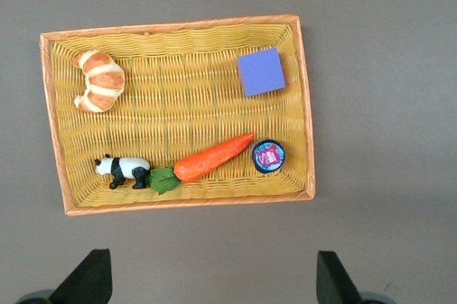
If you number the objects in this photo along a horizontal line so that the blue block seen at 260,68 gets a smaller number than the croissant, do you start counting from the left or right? Right
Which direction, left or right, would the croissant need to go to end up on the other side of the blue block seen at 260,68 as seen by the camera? Right
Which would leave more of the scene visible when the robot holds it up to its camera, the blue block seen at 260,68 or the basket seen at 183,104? The blue block
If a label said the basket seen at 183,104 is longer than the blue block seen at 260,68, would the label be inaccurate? No
